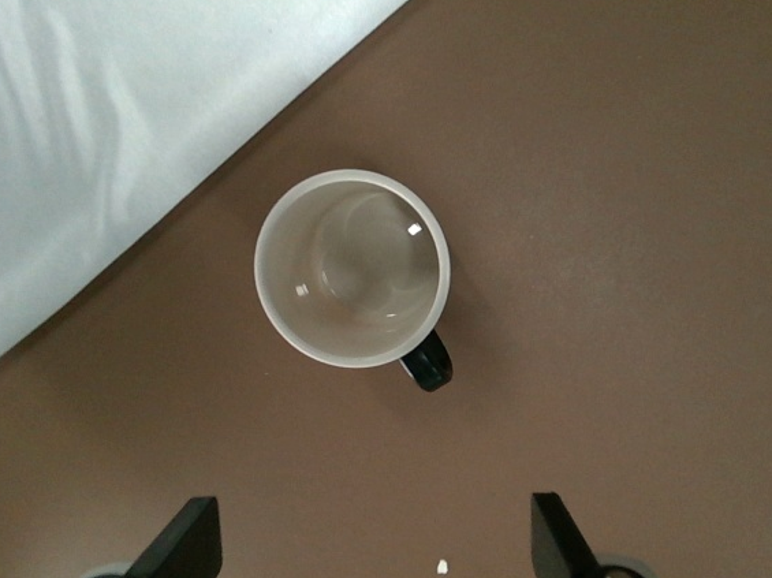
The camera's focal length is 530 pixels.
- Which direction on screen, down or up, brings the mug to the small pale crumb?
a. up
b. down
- b.
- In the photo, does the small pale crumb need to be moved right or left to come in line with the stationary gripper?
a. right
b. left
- b.
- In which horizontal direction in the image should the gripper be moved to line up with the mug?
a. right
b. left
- b.
